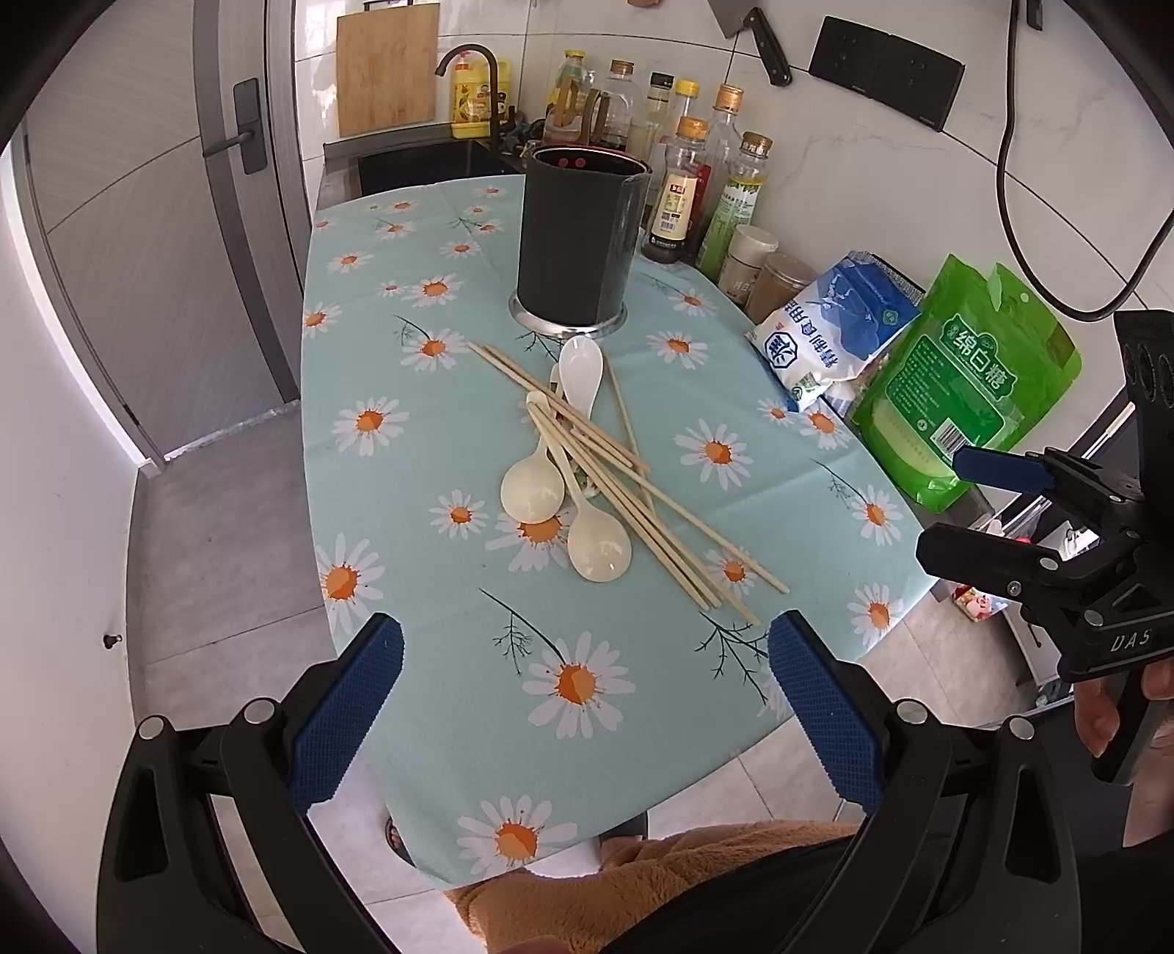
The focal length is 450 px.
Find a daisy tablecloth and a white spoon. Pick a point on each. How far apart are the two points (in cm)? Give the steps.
Daisy tablecloth: at (412, 352), depth ≈ 37.6 cm
White spoon: at (582, 370), depth ≈ 36.3 cm
Gap across the image ≈ 15.8 cm
Depth gap = 37.6 - 36.3 = 1.3 cm
Distance = sqrt(gap across the image^2 + depth gap^2) = sqrt(15.8^2 + 1.3^2) = 15.9 cm
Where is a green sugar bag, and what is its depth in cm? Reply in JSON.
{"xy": [962, 382], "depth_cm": 29.1}
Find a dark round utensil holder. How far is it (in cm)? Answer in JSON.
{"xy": [579, 235], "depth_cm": 33.2}
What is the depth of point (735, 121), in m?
0.422
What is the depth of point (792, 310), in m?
0.399
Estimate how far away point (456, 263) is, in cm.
47.5
